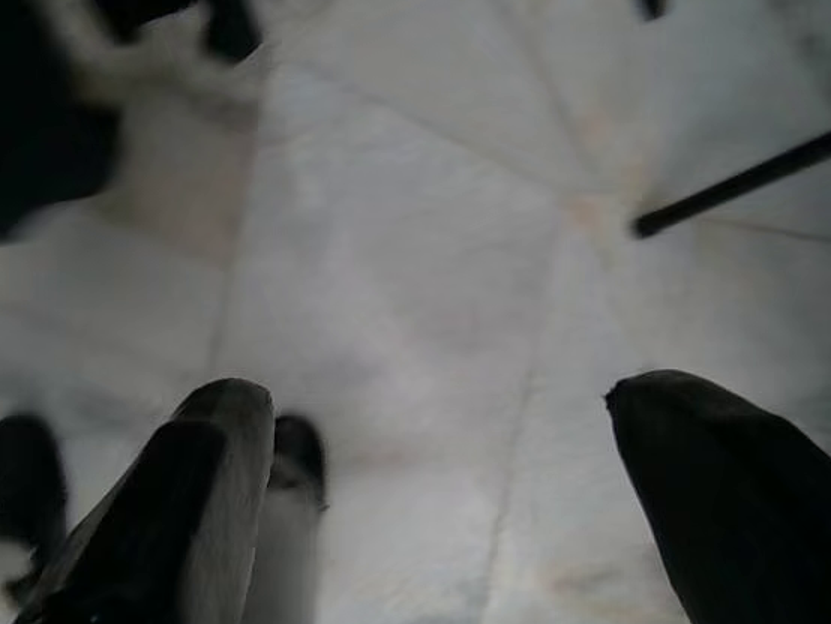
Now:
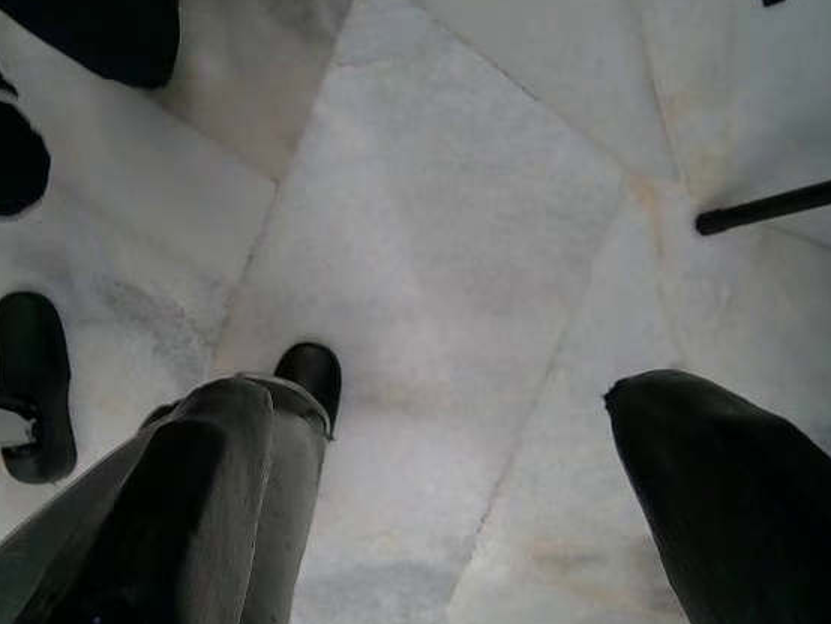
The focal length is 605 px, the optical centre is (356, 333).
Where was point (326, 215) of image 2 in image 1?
[279, 289]
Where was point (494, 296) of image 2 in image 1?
[457, 335]
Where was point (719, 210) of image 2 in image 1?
[651, 214]
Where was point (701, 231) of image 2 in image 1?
[640, 236]
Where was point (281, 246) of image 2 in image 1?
[241, 327]
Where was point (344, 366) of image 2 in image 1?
[324, 432]
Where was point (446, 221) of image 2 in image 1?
[396, 273]
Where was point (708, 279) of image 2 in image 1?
[657, 280]
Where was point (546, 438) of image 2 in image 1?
[537, 464]
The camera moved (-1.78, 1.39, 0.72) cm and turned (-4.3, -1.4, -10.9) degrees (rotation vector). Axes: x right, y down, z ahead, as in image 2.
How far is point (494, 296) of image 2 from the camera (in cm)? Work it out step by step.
Same point in image 1: (457, 335)
Lens distortion: small
With the camera's turn undone = (457, 335) rotated by (4.3, 1.4, 10.9) degrees = (474, 310)
Parallax in x = 474 − 494 = -20 px
Pixels from centre = 474 − 356 = 118 px
Depth = (focal length × move right − pixels from centre × move ahead) ÷ parallax = (605 × (-1.78) − 118 × 0.72) ÷ (-20) = (-1076.9 − 84.96) ÷ (-20) = -1161.86 ÷ (-20) = 58.1 cm
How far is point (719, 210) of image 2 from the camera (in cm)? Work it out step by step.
Same point in image 1: (651, 214)
Lens distortion: small
With the camera's turn undone = (651, 214) rotated by (4.3, 1.4, 10.9) degrees = (696, 226)
Parallax in x = 696 − 719 = -23 px
Pixels from centre = 696 − 356 = 340 px
Depth = (focal length × move right − pixels from centre × move ahead) ÷ parallax = (605 × (-1.78) − 340 × 0.72) ÷ (-23) = (-1076.9 − 244.8) ÷ (-23) = -1321.7 ÷ (-23) = 57.5 cm
